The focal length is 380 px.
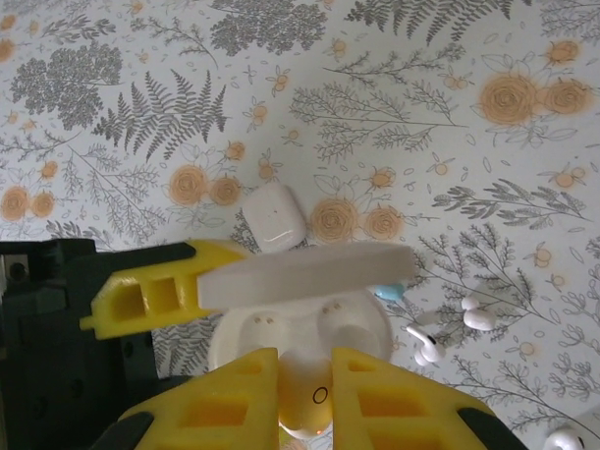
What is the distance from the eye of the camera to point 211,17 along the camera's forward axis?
0.398 m

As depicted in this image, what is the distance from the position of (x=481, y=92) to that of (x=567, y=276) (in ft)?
0.521

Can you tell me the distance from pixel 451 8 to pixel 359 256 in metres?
0.339

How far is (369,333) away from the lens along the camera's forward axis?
0.123m

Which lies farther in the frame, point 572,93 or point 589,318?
point 572,93

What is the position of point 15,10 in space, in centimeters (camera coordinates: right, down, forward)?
(-36.0, -27.1, 47.7)

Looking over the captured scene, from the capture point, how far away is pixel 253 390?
71 millimetres

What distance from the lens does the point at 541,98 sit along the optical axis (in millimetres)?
303

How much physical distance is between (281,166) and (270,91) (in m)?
0.077

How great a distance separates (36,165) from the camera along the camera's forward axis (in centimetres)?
42.5

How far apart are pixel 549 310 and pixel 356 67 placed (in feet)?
0.833

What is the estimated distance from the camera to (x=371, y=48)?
347mm

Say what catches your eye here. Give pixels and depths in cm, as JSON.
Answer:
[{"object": "white earbud", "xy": [311, 394], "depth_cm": 8.8}, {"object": "small closed white case", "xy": [274, 217], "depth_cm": 32.1}]

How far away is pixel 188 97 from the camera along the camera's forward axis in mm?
389

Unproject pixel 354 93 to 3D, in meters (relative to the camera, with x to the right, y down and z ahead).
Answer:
(0.049, -0.118, 0.344)

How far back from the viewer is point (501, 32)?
1.050 feet

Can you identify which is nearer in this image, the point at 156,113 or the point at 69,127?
the point at 156,113

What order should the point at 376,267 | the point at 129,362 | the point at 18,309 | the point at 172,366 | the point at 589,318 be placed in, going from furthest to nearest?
the point at 172,366 → the point at 589,318 → the point at 129,362 → the point at 18,309 → the point at 376,267
